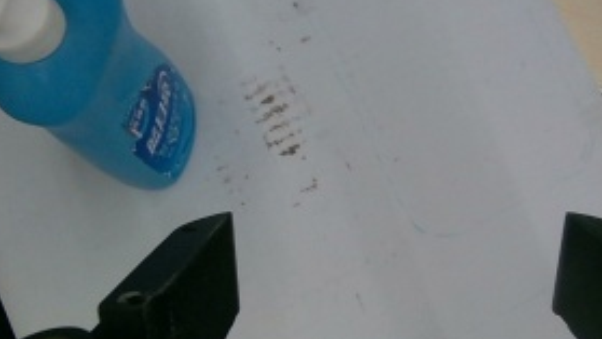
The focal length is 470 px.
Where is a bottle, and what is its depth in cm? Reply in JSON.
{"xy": [83, 80], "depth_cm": 20.6}
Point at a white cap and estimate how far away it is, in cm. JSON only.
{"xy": [11, 16], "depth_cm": 17.5}
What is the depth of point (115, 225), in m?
0.354
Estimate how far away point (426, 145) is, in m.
0.383
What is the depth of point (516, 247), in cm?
37.9
